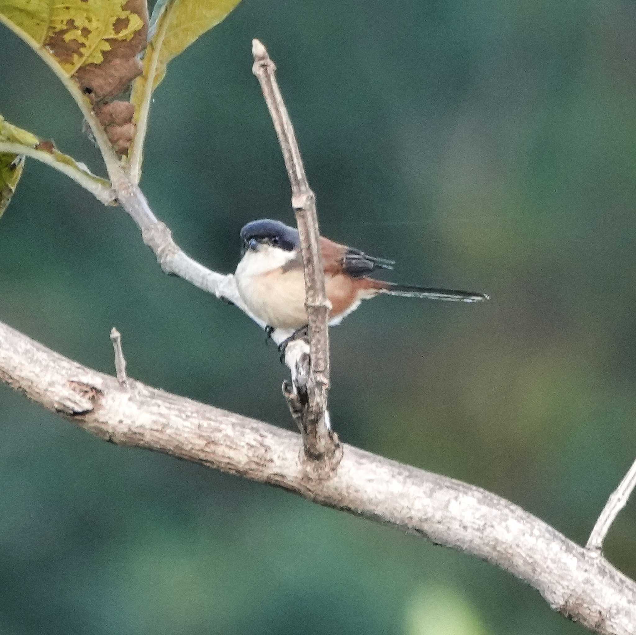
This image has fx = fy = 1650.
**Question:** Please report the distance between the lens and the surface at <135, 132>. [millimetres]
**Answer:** 822

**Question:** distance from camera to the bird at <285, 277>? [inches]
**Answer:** 40.5

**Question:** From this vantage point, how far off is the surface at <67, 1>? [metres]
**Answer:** 0.795

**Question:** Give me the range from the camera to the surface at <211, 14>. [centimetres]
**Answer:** 81.6

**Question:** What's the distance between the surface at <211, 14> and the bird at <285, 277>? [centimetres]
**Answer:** 25.0

